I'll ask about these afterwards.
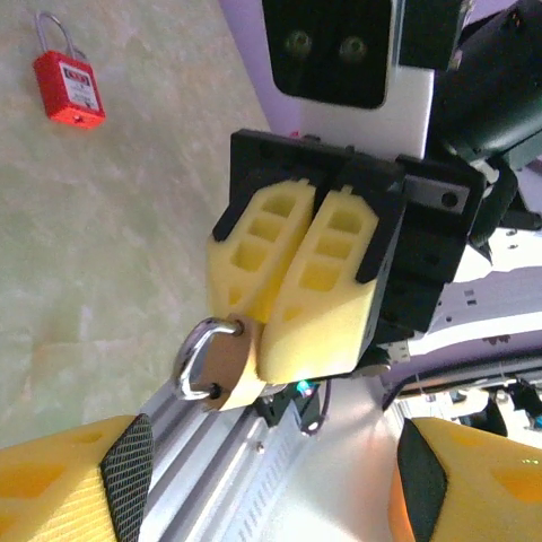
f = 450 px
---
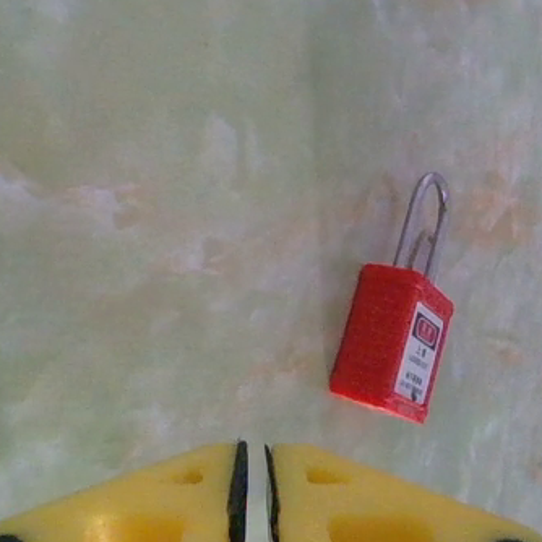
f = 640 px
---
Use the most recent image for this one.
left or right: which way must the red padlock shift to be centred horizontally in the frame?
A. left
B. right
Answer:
A.
